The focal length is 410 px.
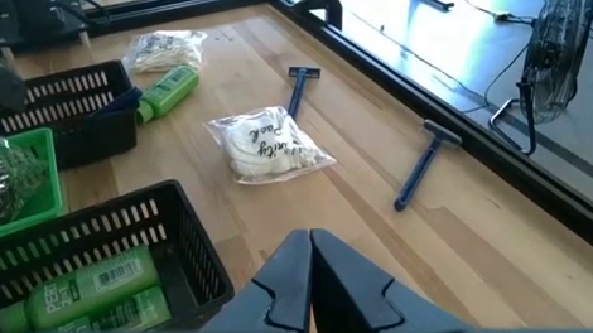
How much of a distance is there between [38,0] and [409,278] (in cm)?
61.6

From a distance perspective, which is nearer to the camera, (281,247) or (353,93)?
(281,247)

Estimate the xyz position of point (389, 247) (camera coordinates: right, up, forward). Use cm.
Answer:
(7.1, -6.3, 31.9)

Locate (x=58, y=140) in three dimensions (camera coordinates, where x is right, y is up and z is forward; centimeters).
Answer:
(-21.6, 2.4, 35.7)

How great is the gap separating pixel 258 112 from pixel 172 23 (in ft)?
1.12

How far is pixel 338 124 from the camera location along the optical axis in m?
0.44

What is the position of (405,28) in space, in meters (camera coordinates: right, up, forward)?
(0.721, 0.916, 2.747)

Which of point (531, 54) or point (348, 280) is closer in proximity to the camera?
point (348, 280)

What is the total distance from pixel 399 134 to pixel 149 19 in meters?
0.46

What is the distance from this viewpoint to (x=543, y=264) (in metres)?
0.31

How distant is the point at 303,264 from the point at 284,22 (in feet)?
2.06

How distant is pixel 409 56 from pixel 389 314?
8.382 feet

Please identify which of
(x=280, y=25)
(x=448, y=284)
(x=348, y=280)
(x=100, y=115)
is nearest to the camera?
(x=348, y=280)

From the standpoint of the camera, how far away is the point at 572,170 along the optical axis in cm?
167.1

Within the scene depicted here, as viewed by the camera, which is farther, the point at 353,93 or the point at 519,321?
the point at 353,93

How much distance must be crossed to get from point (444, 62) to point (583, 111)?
0.72 m

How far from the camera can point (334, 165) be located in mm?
391

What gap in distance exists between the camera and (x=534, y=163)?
0.37m

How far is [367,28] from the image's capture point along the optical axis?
108.02 inches

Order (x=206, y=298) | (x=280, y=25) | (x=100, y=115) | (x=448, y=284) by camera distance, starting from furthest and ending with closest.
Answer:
(x=280, y=25)
(x=100, y=115)
(x=448, y=284)
(x=206, y=298)

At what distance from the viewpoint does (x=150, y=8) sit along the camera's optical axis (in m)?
0.67

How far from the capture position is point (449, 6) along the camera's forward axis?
3000 millimetres

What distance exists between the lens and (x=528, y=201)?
0.36 metres
